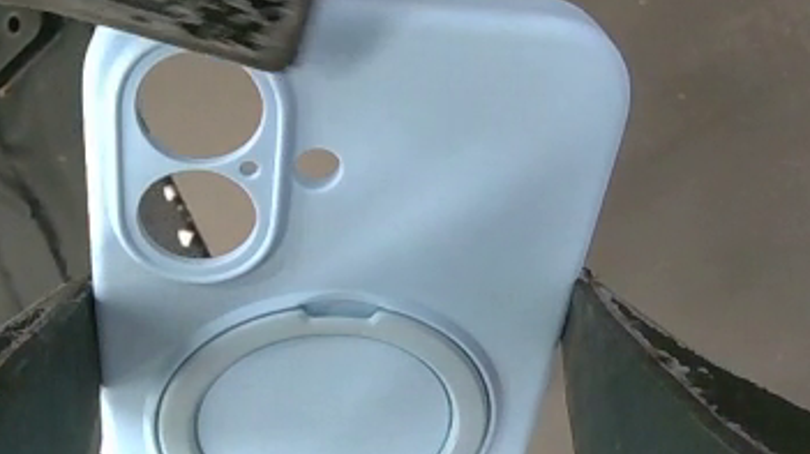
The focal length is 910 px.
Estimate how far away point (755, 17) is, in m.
0.233
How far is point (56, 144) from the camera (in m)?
0.347
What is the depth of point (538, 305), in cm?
13.9
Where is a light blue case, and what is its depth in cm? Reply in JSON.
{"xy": [324, 392], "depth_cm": 14.5}
